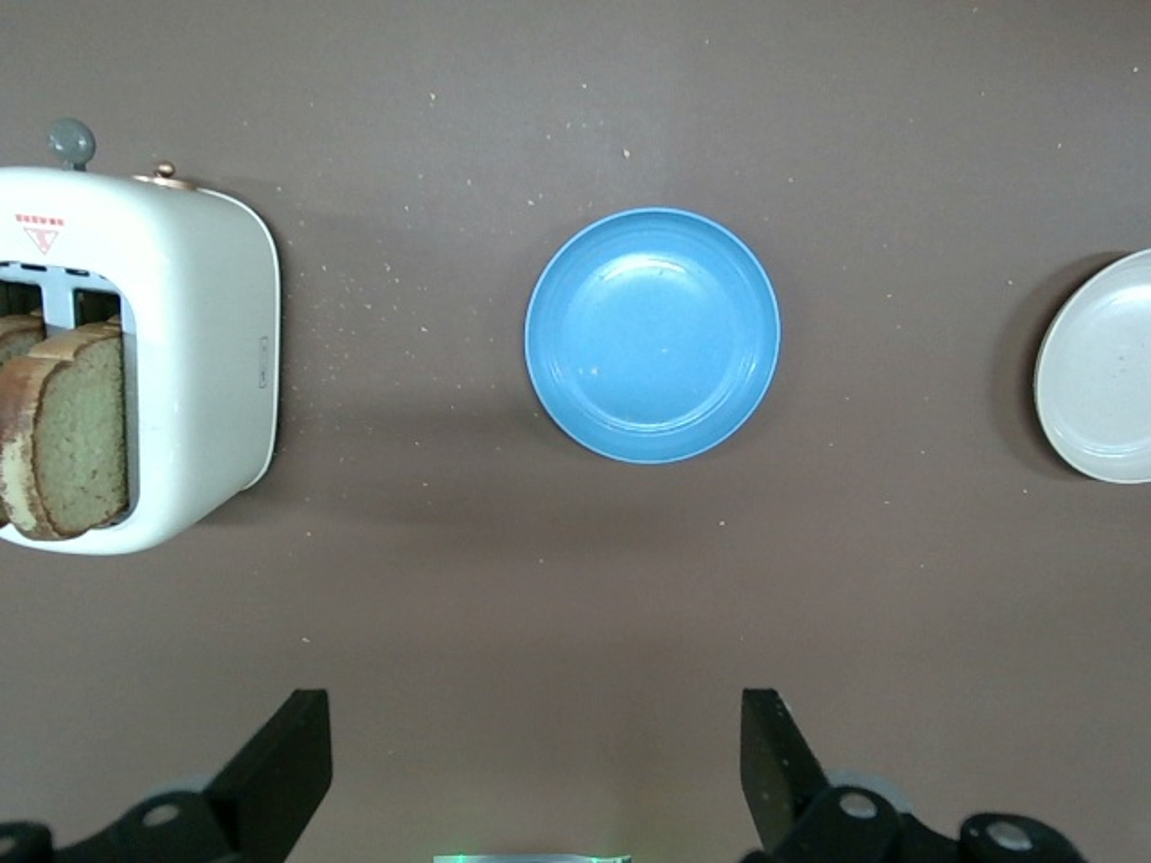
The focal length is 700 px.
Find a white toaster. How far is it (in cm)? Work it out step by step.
Location: (157, 250)
Opposite edges: (140, 177), (140, 549)
Size in pixels = 549 - 177 = 372 px
Real size ≈ 21.9 cm
Distance from the camera = focal length × real size / size in pixels = 700 × 21.9 / 372 = 41.2 cm
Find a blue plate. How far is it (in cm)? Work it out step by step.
Location: (653, 313)
Opposite edges: (526, 336), (779, 336)
Size in pixels = 779 - 526 = 253 px
Real size ≈ 19.8 cm
Distance from the camera = focal length × real size / size in pixels = 700 × 19.8 / 253 = 54.8 cm
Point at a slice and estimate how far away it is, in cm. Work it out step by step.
Location: (62, 394)
Opposite edges: (63, 333), (63, 538)
Size in pixels = 538 - 333 = 205 px
Real size ≈ 10.6 cm
Distance from the camera = focal length × real size / size in pixels = 700 × 10.6 / 205 = 36.2 cm
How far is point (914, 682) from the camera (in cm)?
66.0
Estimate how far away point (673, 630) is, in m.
0.63
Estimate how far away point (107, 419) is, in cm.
38.8
